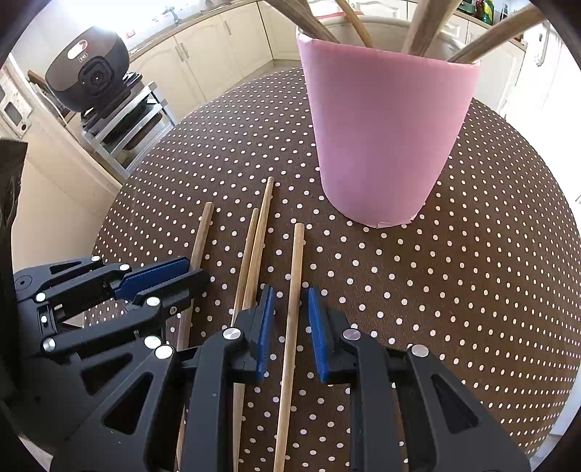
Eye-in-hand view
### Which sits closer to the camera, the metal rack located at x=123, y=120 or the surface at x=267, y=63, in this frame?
metal rack located at x=123, y=120

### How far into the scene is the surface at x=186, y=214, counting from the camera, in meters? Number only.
0.160

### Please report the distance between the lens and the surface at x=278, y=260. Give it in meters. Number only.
0.131

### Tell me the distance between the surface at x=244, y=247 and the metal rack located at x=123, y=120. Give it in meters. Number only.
0.747

